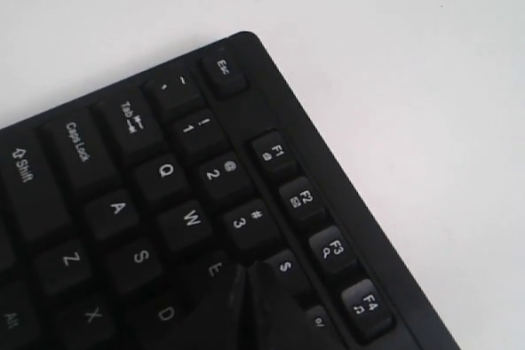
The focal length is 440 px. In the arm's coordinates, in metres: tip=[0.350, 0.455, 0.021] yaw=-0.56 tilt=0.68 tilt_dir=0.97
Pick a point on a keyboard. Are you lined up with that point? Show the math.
Keyboard: pixel (115, 213)
Going straight down, the gripper lands at: (242, 321)
Gap right in the image ≈ -0.040 m
Gap up in the image ≈ 0.032 m
Image right, in the arm's axes = (cos(yaw), sin(yaw)) = (cos(-0.56), sin(-0.56)) = (0.847, -0.531)
Image up, in the arm's axes = (-sin(yaw), cos(yaw)) = (0.531, 0.847)
Move = gap right × image right + gap up × image up = -0.040 × (0.847, -0.531) + 0.032 × (0.531, 0.847) = (-0.017, 0.048) m
Goal = tip + move = (0.350, 0.455) + (-0.017, 0.048) = (0.333, 0.503) m
Length of the move = √((-0.017)² + 0.048²) = 0.051 m
Lined up (within 0.02 m)? 0.051 ≥ 0.02, so no
